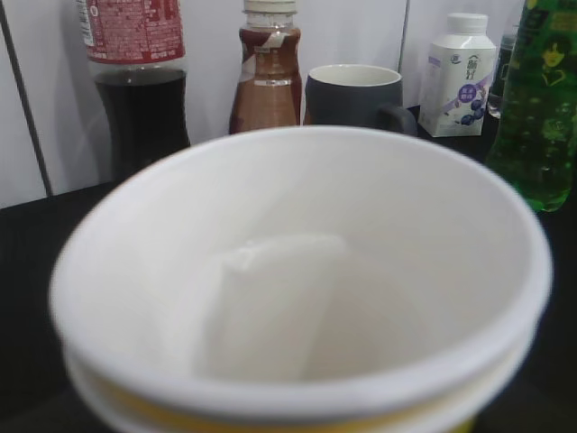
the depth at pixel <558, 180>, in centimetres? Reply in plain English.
From the lens, pixel <558, 180> is about 30.8 centimetres away.

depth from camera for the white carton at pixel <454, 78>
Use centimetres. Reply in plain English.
In this image, the depth of the white carton at pixel <454, 78> is roughly 42.8 centimetres.

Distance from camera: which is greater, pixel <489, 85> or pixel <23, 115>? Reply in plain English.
Of pixel <489, 85> and pixel <23, 115>, the more distant from the viewpoint is pixel <489, 85>.

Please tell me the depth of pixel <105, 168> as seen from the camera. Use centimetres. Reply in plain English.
Measured from the camera, pixel <105, 168> is 35.0 centimetres away.

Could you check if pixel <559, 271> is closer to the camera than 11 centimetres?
Nope.

